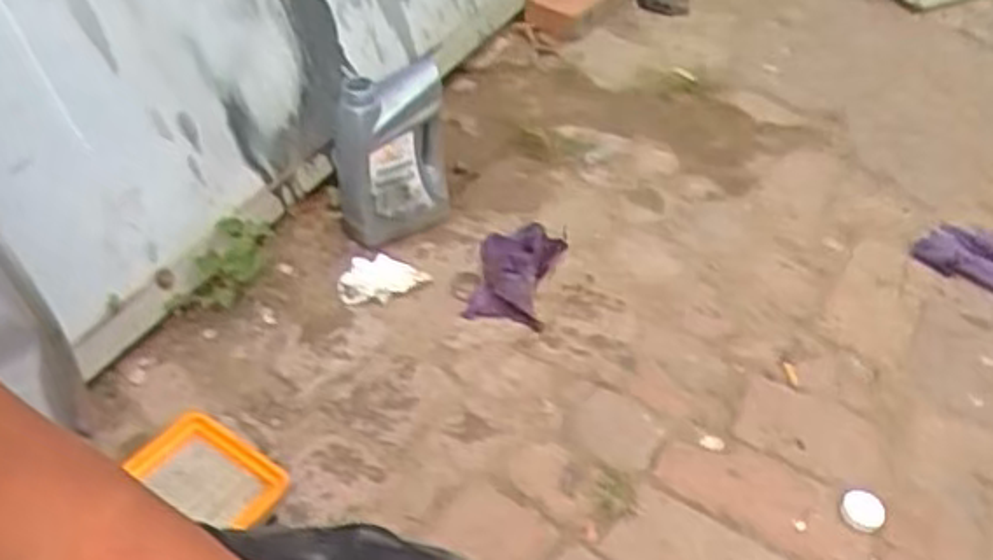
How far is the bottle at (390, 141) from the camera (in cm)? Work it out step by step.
Edge pixels: (385, 77), (393, 240)
True size ~ 20.5 cm
Size in the image = sqrt((393 - 385)**2 + (240 - 77)**2) = 163 px
Focal length ~ 1050 px
Depth = focal length * true size / size in the image = 1050 * 20.5 / 163 = 132.1 cm
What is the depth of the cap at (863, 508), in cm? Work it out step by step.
Edge pixels: (839, 510), (886, 510)
True size ~ 5.0 cm
Size in the image = 886 - 839 = 47 px
Depth = focal length * true size / size in the image = 1050 * 5.0 / 47 = 111.7 cm
